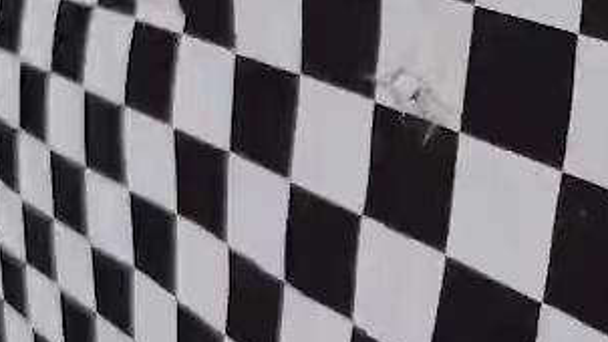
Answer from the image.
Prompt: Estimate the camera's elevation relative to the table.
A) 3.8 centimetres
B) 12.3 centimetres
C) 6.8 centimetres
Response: B) 12.3 centimetres

